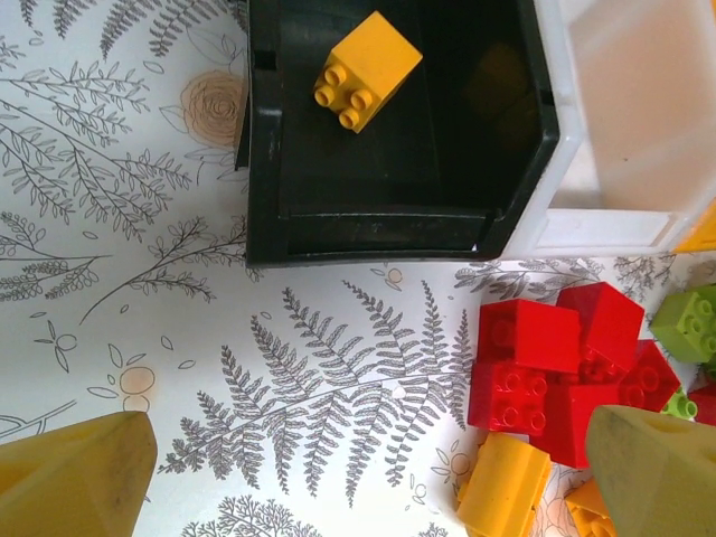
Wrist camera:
Q: How far is the green lego seen at <685, 321> displaced sideways from the gripper fingers?
(A) right 196 millimetres
(B) left 196 millimetres
A: A
Q: What's the fingertip-to-target distance if the target is the orange-yellow brick seen at <500, 497>?
(A) 132 millimetres
(B) 67 millimetres
(C) 260 millimetres
A: A
Q: What's the distance between the gripper's fingertips and the orange-yellow lego seen at <366, 67>?
(A) 38 millimetres
(B) 18 millimetres
(C) 79 millimetres
(D) 164 millimetres
A: D
Q: How far would my fingertips travel in a straight line to get to the black bin seen at <436, 179>?
(A) 304 millimetres
(B) 173 millimetres
A: B
Q: Tool tip moves 80 millimetres along its heading. Still short of the green lego seen at <685, 321> afterwards?
(A) No
(B) Yes
A: B
